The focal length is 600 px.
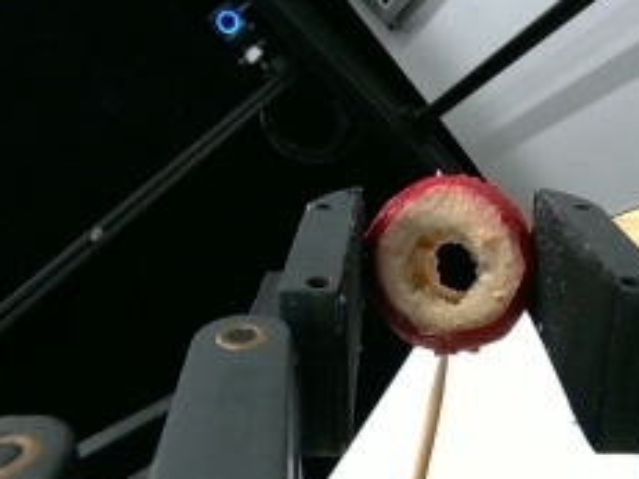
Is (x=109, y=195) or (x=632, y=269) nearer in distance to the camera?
(x=632, y=269)

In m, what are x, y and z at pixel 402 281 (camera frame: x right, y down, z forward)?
(0.016, 0.008, 0.110)

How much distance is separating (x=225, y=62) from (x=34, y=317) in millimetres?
750

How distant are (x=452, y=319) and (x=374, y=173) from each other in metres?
1.574

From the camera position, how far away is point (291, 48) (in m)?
1.560

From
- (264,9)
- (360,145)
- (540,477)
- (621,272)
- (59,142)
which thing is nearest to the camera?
(621,272)

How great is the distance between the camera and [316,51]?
4.918 feet

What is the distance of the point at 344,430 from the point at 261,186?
1.465 metres

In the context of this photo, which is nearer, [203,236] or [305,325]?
[305,325]

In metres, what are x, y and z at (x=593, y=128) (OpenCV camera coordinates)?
(0.760, -0.306, 1.570)

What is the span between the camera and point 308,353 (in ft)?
0.254

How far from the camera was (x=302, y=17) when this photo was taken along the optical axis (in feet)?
4.887

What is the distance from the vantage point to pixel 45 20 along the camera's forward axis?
4.562 ft

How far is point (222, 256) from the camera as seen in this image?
4.742ft

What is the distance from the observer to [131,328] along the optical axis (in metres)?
1.323

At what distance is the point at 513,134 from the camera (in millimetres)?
1753

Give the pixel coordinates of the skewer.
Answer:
[424, 461]

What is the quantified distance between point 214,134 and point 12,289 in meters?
0.539
